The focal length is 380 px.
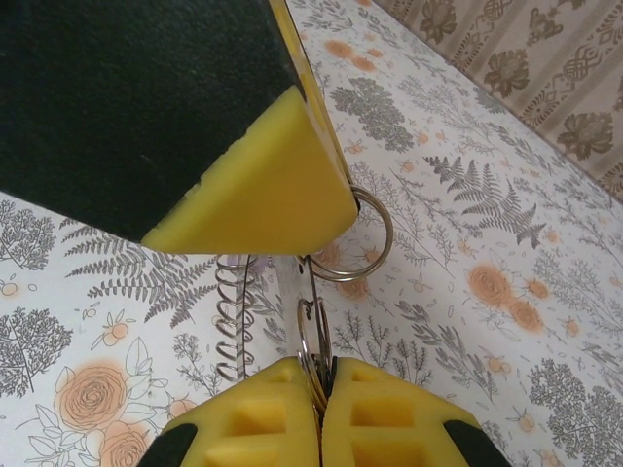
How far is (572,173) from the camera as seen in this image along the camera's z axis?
0.501 metres

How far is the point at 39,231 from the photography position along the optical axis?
0.947 feet

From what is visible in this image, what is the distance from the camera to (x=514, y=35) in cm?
53.0

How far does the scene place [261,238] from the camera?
7.0 cm

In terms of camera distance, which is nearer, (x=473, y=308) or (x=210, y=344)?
(x=210, y=344)

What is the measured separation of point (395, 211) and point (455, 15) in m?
0.389

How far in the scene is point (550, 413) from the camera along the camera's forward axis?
311 mm

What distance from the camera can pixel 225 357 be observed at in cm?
27.4

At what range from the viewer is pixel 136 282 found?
28.7 centimetres

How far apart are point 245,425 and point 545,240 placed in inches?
17.39

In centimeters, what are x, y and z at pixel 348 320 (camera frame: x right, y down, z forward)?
(2.8, 7.2, 31.2)

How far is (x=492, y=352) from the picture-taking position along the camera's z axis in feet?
1.076

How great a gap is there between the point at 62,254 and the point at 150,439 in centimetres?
15.1

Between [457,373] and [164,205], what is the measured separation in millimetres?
312

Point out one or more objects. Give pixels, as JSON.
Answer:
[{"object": "small split ring", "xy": [313, 335]}, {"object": "pale flat strip", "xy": [290, 281]}, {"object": "larger ring", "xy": [367, 238]}]

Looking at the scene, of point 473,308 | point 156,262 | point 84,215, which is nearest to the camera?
point 84,215

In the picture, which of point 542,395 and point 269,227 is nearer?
point 269,227

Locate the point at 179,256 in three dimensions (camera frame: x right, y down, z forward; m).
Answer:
(-0.109, 0.019, 0.306)
